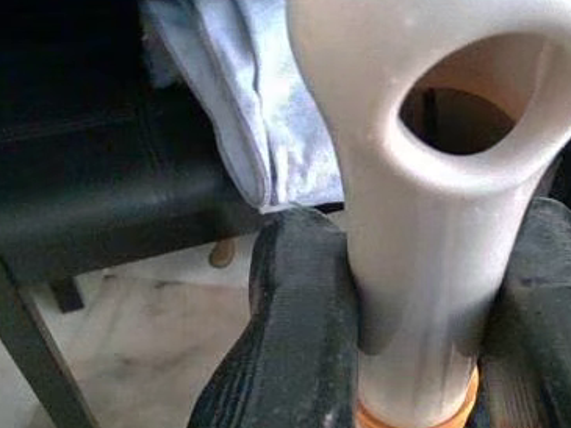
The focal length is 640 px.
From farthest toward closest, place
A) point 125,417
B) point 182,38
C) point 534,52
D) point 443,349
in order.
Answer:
1. point 125,417
2. point 182,38
3. point 443,349
4. point 534,52

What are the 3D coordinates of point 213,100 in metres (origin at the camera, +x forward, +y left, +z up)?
(0.500, 0.054, 0.087)

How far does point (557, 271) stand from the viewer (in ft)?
0.25

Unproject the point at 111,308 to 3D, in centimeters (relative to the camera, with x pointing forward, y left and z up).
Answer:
(96.0, 24.8, -13.8)

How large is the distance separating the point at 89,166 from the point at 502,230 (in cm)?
47.6

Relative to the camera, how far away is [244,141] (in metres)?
0.48

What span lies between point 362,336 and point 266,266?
2.0 centimetres

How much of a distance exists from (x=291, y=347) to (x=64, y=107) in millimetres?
530

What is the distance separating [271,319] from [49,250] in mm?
470

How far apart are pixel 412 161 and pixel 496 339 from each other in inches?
1.26

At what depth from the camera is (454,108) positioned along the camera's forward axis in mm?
67

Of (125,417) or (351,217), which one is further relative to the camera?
(125,417)

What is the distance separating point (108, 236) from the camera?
0.51 m

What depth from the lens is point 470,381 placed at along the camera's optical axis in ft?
0.33

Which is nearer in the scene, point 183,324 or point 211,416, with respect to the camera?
point 211,416

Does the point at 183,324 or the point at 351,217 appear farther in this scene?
the point at 183,324

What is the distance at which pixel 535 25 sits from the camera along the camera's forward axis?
2.20 inches

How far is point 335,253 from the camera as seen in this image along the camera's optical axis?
0.09 m

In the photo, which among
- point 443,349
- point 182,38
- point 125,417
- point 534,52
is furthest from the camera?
point 125,417

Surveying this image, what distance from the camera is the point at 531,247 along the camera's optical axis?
0.268 ft

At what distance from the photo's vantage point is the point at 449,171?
2.42 inches

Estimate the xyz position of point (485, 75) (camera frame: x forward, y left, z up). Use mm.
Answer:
(63, -21, 14)
